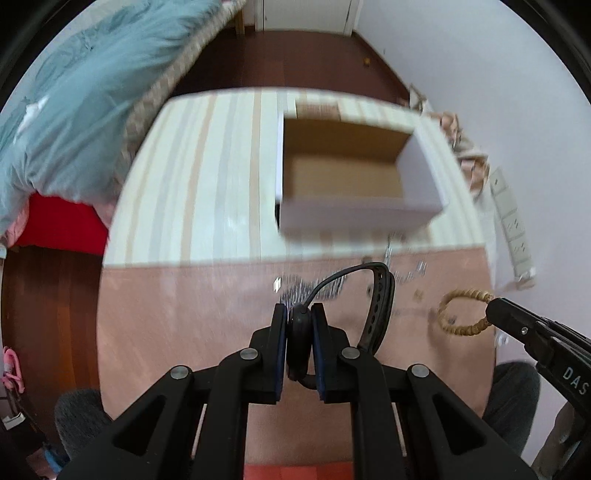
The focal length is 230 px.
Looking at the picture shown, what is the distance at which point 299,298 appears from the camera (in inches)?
9.32

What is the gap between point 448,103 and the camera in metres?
0.718

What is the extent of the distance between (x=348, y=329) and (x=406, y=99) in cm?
143.8

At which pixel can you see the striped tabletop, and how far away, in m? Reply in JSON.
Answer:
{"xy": [207, 177], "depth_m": 0.273}

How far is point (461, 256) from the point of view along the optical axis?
271 millimetres

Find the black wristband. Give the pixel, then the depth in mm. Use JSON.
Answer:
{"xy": [381, 307], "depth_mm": 115}

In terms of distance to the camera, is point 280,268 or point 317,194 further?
point 317,194

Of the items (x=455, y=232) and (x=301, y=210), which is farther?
(x=455, y=232)

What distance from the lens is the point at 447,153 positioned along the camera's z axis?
337 millimetres

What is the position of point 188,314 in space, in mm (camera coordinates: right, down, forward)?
(-119, 69, 221)

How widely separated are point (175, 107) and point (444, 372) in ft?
2.002

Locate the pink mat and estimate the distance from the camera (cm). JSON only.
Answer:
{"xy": [185, 314], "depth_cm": 22.0}

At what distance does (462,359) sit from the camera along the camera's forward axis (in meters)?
0.224

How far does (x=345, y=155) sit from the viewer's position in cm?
29.7

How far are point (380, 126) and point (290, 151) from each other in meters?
0.125

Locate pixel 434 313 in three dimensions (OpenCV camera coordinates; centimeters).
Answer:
(17.4, 8.0, 24.2)

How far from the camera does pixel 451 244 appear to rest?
0.901 ft

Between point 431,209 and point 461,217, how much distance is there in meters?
0.139

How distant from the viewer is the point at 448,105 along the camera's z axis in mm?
724
